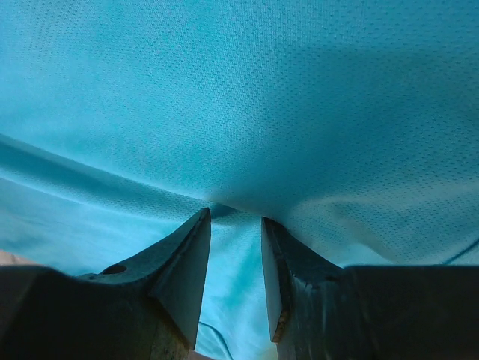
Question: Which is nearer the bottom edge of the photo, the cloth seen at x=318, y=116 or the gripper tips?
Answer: the gripper tips

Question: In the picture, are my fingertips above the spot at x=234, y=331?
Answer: yes

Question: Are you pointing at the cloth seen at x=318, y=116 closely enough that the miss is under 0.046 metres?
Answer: no

